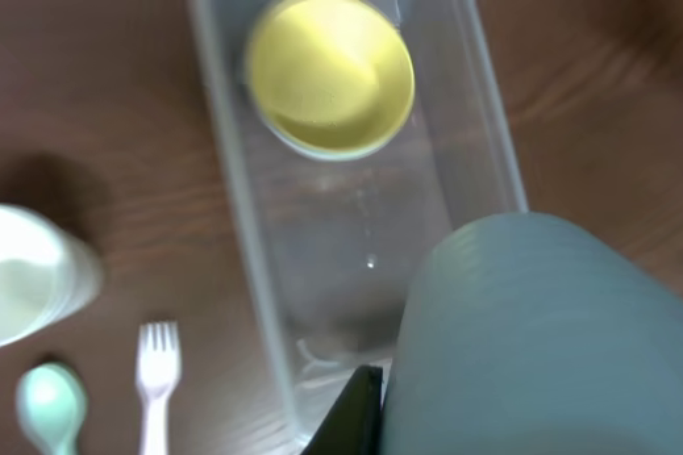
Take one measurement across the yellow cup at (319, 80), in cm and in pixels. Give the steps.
Physical span ≈ 11.6 cm
Endpoints: (248, 80), (413, 80)
Span in pixels = 413 - 248 = 165 px
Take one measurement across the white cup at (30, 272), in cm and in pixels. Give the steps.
Physical span ≈ 6.6 cm
Endpoints: (30, 211), (30, 334)
Span in pixels = 334 - 211 = 123 px
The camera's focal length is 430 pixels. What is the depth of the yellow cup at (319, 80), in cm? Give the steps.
Distance from the camera = focal length · physical span / span in pixels = 430 · 11.6 / 165 = 30.2 cm
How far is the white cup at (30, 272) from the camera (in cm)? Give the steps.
Distance from the camera = focal length · physical span / span in pixels = 430 · 6.6 / 123 = 23.1 cm
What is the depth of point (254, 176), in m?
0.342
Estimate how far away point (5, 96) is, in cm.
30.3
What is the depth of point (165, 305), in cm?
31.8
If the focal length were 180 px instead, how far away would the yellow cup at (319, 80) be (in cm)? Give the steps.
Distance from the camera = focal length · physical span / span in pixels = 180 · 11.6 / 165 = 12.7 cm
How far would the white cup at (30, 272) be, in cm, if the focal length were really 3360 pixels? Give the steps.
Distance from the camera = focal length · physical span / span in pixels = 3360 · 6.6 / 123 = 180.3 cm
